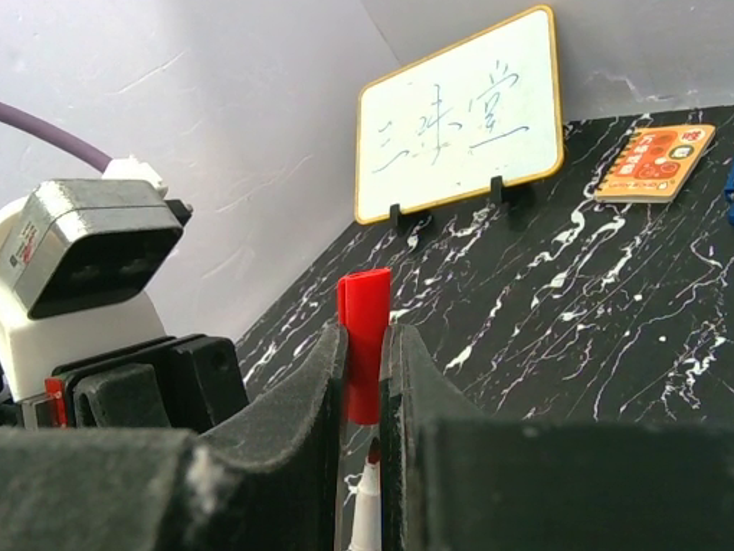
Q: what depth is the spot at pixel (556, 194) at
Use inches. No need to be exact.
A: About 23 inches.
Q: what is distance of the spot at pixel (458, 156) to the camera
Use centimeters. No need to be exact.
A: About 67 centimeters.
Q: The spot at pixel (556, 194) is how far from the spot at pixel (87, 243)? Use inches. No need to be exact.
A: About 20 inches.
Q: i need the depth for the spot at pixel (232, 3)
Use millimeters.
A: About 757 millimeters.
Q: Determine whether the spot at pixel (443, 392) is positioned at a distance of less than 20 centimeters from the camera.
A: Yes.
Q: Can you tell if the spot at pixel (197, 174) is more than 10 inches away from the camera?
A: Yes.
